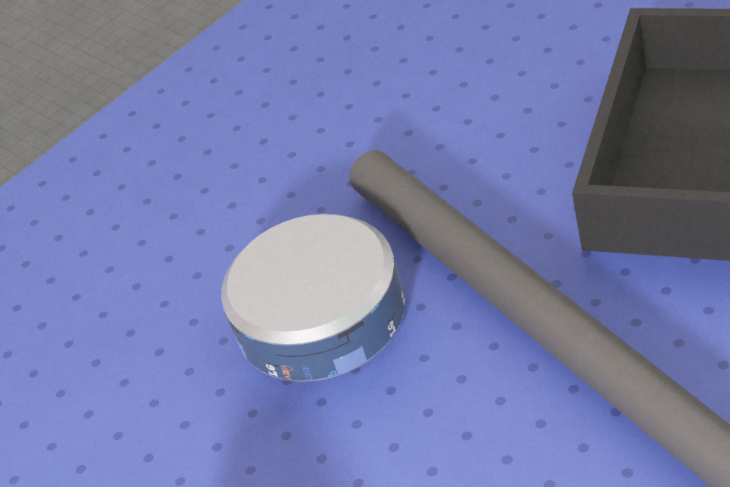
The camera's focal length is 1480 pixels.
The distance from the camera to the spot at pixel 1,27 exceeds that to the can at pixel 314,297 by 1958 millimetres.
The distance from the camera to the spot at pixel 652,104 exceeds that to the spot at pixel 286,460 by 112 millimetres.
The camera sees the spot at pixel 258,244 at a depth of 724 millimetres.
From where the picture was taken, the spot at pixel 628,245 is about 709 millimetres away.
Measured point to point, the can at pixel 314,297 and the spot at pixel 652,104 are 222 millimetres apart.
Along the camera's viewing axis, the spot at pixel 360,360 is 692 millimetres out.
